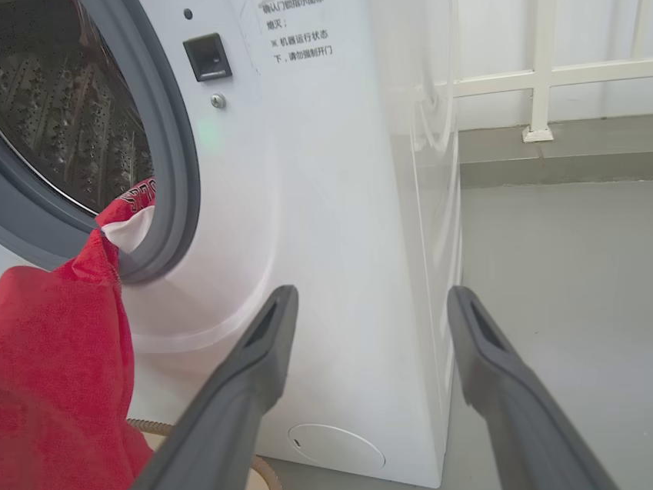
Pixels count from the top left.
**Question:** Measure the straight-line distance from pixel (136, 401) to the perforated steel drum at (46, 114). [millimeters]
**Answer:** Roughly 441 mm.

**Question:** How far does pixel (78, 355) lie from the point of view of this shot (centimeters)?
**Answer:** Looks like 27.3 cm.

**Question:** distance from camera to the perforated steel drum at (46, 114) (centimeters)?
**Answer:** Around 59.2 cm.

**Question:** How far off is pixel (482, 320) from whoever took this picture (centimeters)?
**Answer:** I'd estimate 8.9 cm.

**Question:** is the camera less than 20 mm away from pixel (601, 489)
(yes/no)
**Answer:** No

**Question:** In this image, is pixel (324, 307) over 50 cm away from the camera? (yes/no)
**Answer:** No

